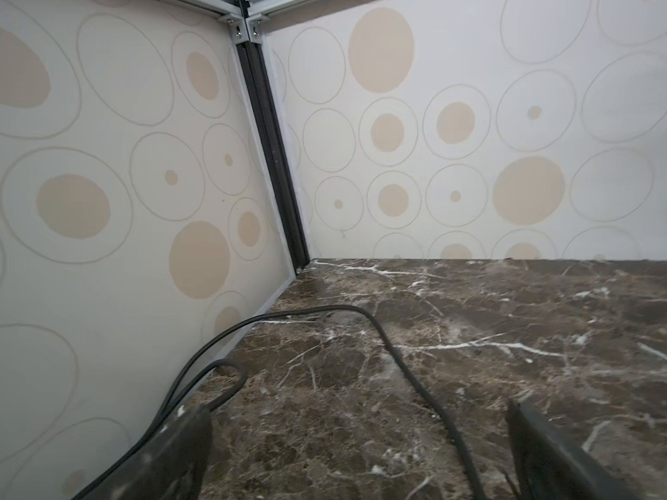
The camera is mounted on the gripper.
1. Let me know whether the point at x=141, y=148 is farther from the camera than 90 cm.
no
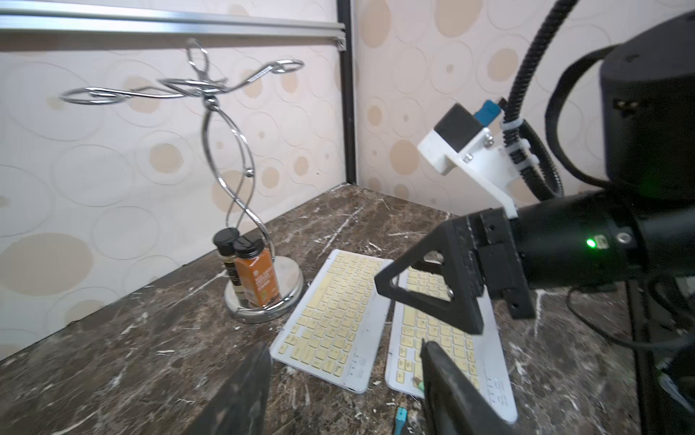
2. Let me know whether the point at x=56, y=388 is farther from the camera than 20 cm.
yes
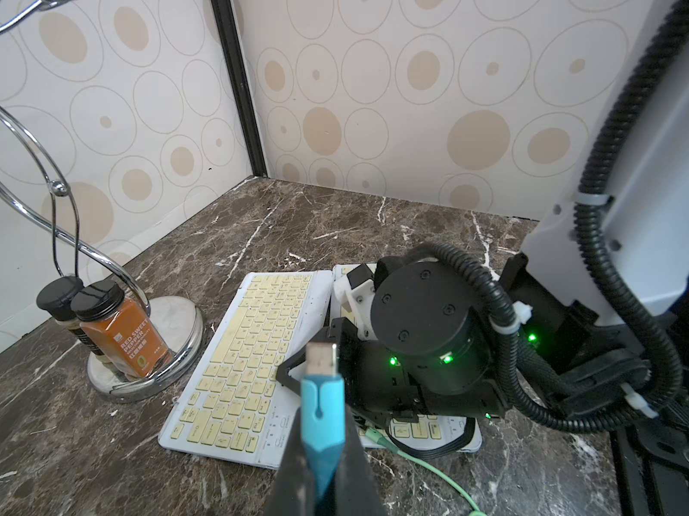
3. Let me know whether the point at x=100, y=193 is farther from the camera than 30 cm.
yes
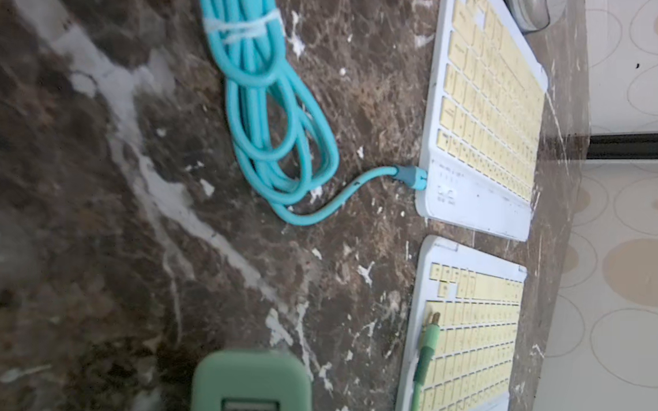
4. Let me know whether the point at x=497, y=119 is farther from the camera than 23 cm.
yes
